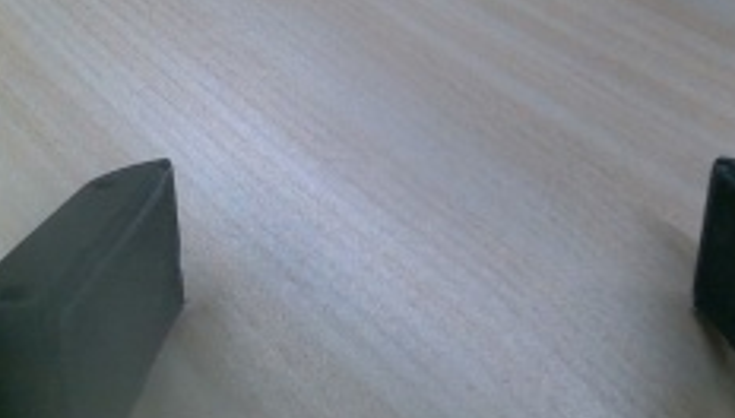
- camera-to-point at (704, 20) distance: 128 millimeters.
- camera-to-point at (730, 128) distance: 118 millimeters.
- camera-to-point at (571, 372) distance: 103 millimeters.
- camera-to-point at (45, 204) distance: 120 millimeters.
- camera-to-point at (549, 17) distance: 130 millimeters.
